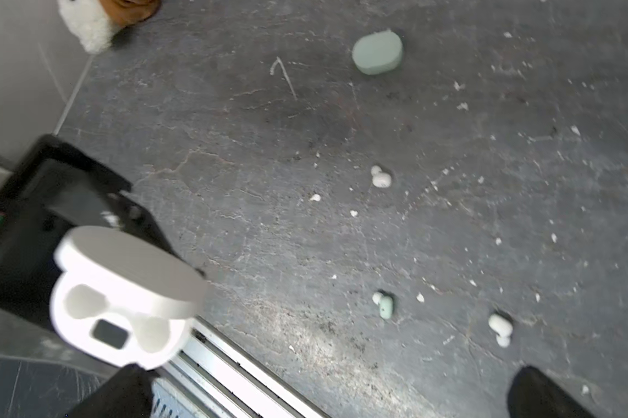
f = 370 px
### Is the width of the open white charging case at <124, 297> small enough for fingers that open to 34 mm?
no

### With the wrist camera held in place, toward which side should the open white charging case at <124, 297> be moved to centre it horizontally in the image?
right

